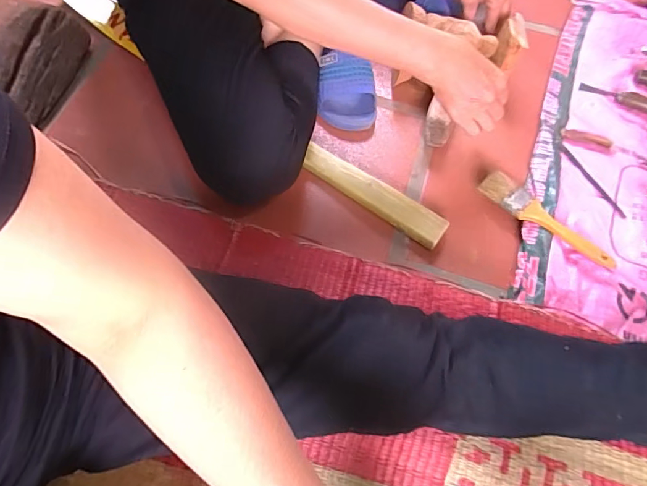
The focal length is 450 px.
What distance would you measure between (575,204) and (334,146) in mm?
329

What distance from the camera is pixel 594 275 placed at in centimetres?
54.4

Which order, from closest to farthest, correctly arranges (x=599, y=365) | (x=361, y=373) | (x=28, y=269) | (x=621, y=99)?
(x=28, y=269) < (x=361, y=373) < (x=599, y=365) < (x=621, y=99)

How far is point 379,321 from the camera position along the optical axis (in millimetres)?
396

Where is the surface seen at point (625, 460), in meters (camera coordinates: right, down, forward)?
(0.306, 0.220, 0.457)

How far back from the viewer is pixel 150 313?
25.4 cm

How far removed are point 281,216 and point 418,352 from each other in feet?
0.861

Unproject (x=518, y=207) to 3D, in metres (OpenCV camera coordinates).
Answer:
(0.248, -0.045, 0.573)

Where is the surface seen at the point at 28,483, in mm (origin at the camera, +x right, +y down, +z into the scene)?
(-214, 174, 327)

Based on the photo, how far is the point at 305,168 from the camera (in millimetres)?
600

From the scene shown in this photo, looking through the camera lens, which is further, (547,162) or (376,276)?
(547,162)

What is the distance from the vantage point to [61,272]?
21.3 cm

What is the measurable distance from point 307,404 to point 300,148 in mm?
271

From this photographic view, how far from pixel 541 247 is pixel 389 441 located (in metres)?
0.298

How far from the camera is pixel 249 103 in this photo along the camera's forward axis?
0.514m

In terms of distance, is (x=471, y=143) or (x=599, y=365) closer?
(x=599, y=365)

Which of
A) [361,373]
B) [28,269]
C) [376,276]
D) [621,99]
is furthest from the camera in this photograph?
[621,99]

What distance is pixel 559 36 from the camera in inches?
29.43

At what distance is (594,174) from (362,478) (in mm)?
495

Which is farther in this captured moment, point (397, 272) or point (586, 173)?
point (586, 173)

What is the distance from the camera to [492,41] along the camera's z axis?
648 millimetres

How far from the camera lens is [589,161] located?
0.627m

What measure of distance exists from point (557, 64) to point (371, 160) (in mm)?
355
